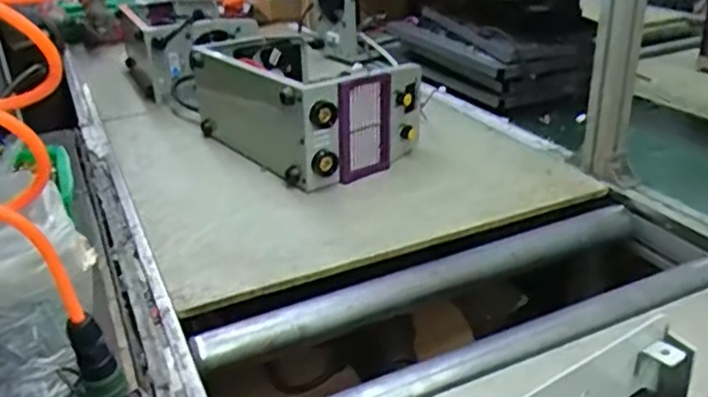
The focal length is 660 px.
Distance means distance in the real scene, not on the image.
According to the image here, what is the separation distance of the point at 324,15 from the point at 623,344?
56.52 inches

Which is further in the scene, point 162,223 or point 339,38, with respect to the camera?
point 339,38

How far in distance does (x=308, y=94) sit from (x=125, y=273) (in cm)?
33.0

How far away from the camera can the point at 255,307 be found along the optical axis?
729 millimetres

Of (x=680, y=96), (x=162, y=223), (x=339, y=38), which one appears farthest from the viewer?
(x=339, y=38)

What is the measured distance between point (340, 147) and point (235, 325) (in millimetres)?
332

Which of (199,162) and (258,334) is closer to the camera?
(258,334)

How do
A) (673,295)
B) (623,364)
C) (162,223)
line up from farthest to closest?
(162,223)
(673,295)
(623,364)

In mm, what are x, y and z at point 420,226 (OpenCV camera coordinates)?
(91, 38, 907)

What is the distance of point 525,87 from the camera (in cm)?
121.1

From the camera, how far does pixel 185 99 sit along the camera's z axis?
4.329ft

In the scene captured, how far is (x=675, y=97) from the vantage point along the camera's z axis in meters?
1.23

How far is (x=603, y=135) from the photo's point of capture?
91.6 centimetres

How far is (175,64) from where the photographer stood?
131.7cm

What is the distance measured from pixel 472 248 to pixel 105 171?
0.60m

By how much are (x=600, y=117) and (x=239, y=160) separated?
1.813ft

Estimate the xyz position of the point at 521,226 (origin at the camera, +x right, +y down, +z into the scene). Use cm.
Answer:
(22.0, 3.6, 86.4)

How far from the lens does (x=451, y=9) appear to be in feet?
5.41

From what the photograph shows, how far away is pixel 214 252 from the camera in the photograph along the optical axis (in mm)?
810

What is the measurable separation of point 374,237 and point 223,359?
0.27 m

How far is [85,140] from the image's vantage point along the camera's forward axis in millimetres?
1115

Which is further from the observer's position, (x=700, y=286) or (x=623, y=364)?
(x=700, y=286)

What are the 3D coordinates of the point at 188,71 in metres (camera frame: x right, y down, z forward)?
(-0.336, -0.260, 1.344)
